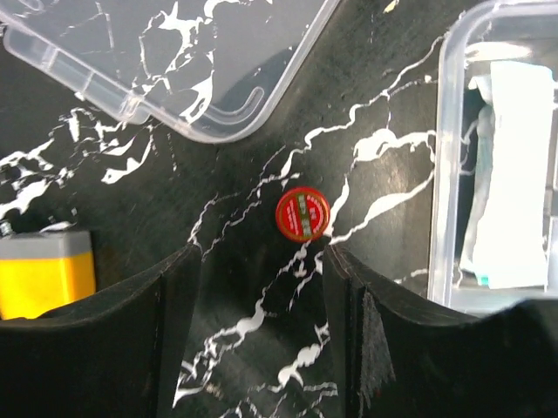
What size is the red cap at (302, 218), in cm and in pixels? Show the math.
True size ~ 2.6 cm
Opposite edges: (302, 187), (302, 241)
Apparent size = 241 - 187 = 54 px
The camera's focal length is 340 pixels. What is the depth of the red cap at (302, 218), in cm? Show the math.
Distance = focal length * true size / apparent size = 340 * 2.6 / 54 = 16.4 cm
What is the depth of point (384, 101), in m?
0.159
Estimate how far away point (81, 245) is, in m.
0.175
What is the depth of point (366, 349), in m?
0.081
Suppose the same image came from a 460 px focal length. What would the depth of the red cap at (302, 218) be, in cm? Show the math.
Distance = focal length * true size / apparent size = 460 * 2.6 / 54 = 22.1 cm
